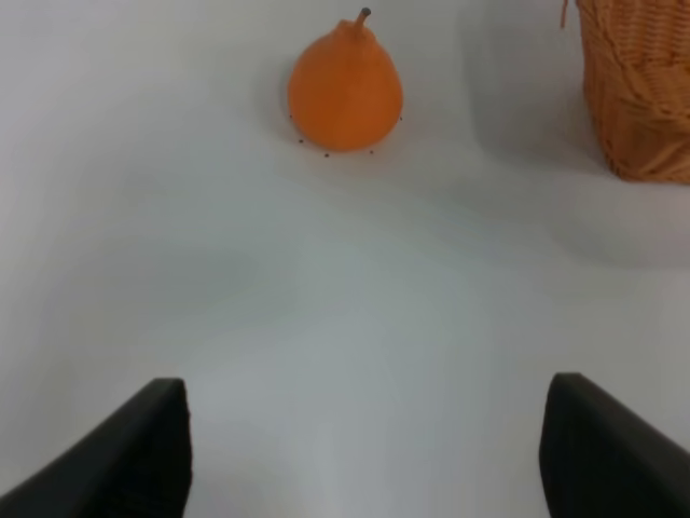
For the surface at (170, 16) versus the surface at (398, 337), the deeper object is the surface at (170, 16).
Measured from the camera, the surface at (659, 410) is 0.393 meters away.
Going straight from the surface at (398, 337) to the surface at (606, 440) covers 0.312 meters.
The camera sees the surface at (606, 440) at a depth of 0.100 meters.
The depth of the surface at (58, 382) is 0.387 meters.
